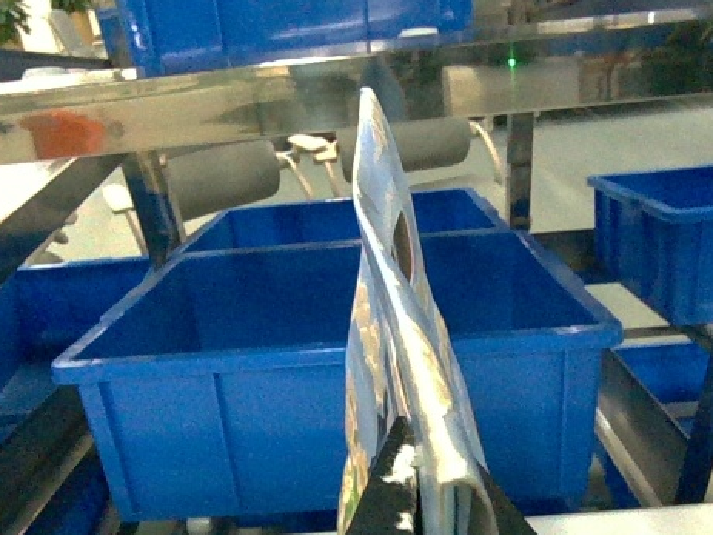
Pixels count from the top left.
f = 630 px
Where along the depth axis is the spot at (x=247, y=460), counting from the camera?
54.5 centimetres.
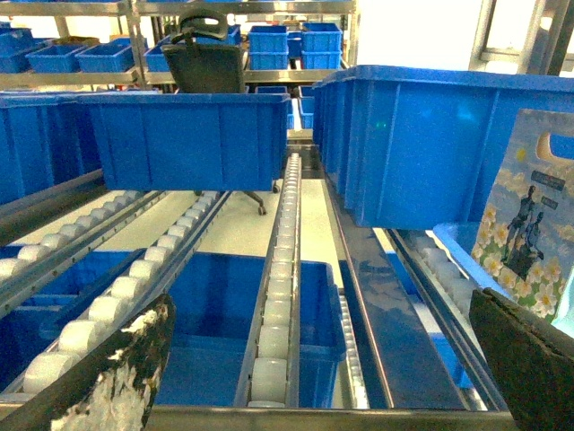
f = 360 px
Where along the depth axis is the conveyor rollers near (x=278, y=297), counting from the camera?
33.7 centimetres.
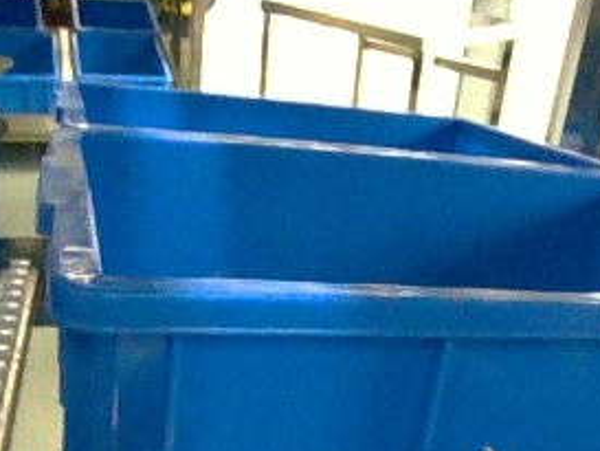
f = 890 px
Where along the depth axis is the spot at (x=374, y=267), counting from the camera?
69.3 centimetres.
